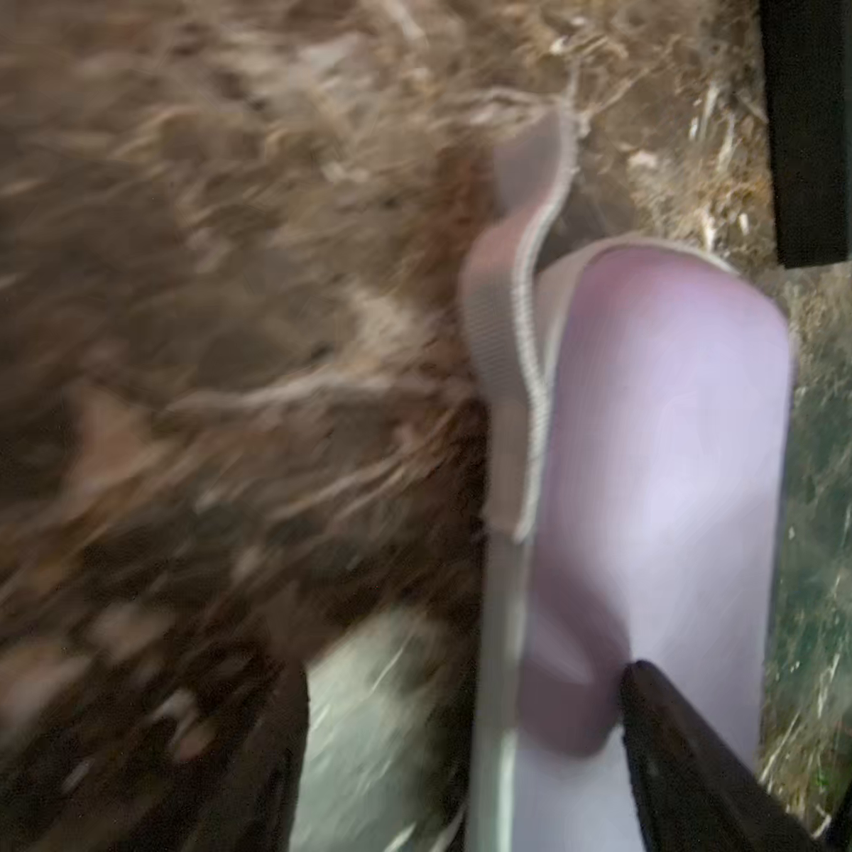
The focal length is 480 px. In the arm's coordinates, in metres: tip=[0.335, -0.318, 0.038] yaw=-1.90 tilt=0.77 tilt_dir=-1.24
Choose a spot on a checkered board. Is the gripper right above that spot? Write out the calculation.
Checkered board: at (850, 55)
Where the gripper would land: (400, 639)
Offset right in the image ≈ 0.186 m
Offset up in the image ≈ 0.181 m
Image right, in the arm's axes = (cos(yaw), sin(yaw)) = (cos(-1.90), sin(-1.90)) = (-0.323, -0.946)
Image up, in the arm's axes = (-sin(yaw), cos(yaw)) = (0.946, -0.323)
Move = offset right × image right + offset up × image up = 0.186 × (-0.323, -0.946) + 0.181 × (0.946, -0.323) = (0.111, -0.234) m
Goal = tip + move = (0.335, -0.318) + (0.111, -0.234) = (0.446, -0.552) m
Distance to move = √(0.111² + (-0.234)²) = 0.259 m
Lined up (within 0.02 m)? 0.259 ≥ 0.02, so no
